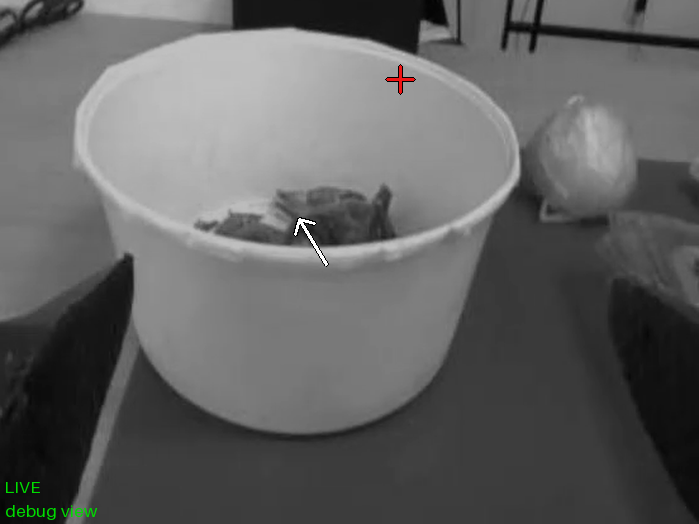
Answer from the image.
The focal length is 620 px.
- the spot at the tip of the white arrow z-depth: 0.400 m
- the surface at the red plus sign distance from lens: 0.401 m
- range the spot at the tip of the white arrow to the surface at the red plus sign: 0.094 m
